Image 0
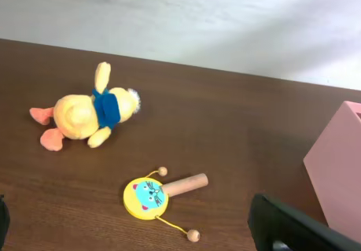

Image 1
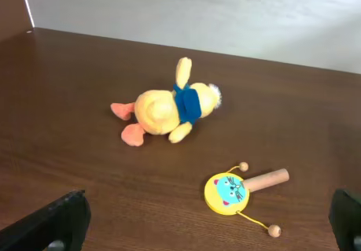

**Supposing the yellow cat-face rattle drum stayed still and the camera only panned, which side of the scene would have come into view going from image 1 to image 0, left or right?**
right

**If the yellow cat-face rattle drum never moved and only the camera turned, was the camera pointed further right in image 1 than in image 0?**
no

